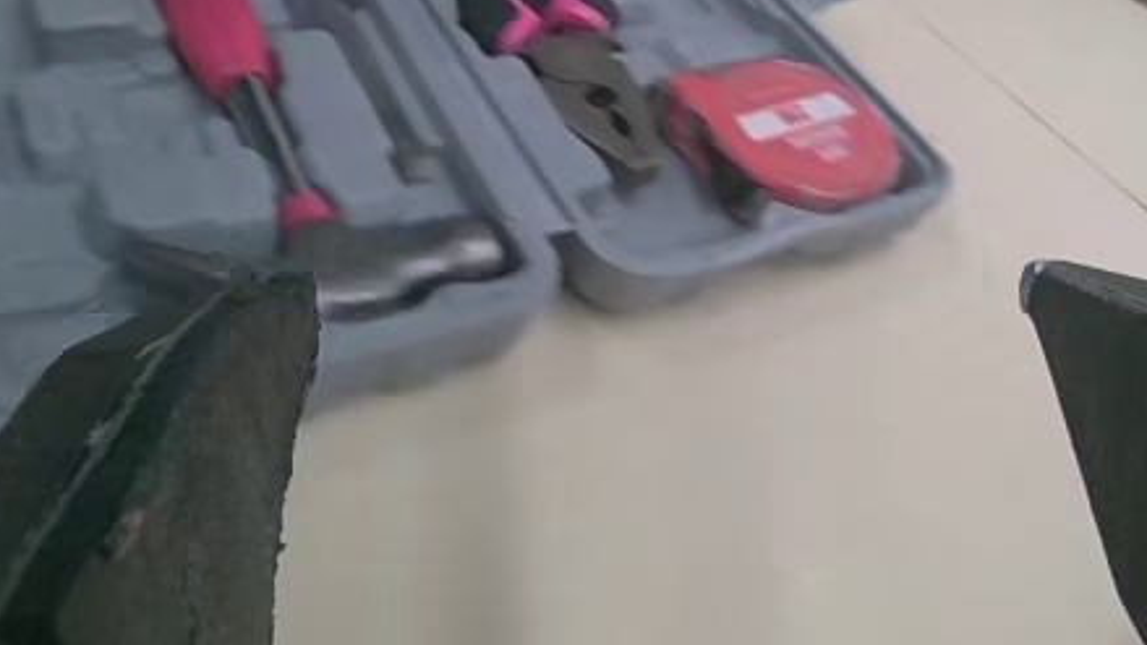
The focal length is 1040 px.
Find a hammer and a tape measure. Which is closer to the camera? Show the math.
Hammer: at (372, 272), depth: about 21.4 cm
Tape measure: at (777, 129), depth: about 27.7 cm
Comparison: 21.4 < 27.7
Closer: hammer
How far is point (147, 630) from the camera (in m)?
0.06
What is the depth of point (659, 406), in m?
0.23
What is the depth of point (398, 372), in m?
0.21
